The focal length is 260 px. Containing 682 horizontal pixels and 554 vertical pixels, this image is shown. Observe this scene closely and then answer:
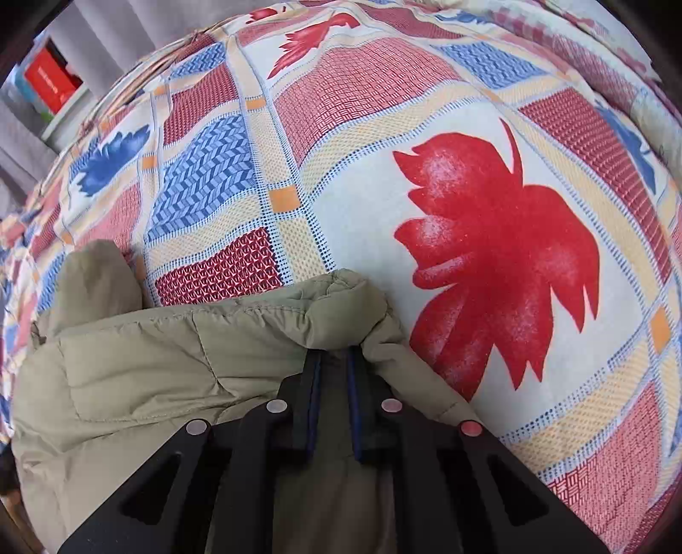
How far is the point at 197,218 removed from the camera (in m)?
0.160

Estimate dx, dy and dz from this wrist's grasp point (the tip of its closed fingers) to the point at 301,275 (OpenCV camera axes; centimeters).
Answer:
(-1.7, -4.5, 0.4)

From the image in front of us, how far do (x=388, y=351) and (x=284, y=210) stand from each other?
3.87 inches

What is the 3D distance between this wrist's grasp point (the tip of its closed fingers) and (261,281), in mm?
58

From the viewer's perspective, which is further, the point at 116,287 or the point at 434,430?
the point at 116,287

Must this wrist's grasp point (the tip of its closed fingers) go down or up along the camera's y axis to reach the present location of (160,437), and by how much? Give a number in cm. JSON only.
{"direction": "down", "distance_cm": 4.0}

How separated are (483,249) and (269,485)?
115 mm

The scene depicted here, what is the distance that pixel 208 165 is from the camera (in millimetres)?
174

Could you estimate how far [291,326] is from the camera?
107 millimetres

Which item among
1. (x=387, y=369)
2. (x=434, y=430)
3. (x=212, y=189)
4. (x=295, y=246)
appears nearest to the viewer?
(x=434, y=430)

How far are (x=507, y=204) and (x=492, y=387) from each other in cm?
8.3

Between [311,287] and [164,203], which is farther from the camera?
[164,203]

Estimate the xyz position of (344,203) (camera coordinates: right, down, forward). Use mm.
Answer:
(6, -46, 132)

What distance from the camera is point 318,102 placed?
0.517ft

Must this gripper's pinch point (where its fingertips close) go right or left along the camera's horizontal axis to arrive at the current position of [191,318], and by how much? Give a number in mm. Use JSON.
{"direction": "left", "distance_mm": 67}

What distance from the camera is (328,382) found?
105 mm

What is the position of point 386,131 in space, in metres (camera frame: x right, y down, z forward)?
(0.031, -0.093, 0.130)

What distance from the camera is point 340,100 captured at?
0.149 meters

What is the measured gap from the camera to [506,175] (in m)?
0.102

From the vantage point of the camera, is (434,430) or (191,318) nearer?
(434,430)

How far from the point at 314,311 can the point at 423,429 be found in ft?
0.200

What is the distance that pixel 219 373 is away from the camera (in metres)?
0.111

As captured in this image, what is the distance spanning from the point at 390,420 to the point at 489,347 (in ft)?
0.171

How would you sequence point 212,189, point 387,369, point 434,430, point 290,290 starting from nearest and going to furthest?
point 434,430, point 387,369, point 290,290, point 212,189

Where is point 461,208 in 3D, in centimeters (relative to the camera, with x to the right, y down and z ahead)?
(5.9, -3.8, 10.6)

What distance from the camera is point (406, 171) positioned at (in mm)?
121

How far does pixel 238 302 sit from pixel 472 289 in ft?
0.340
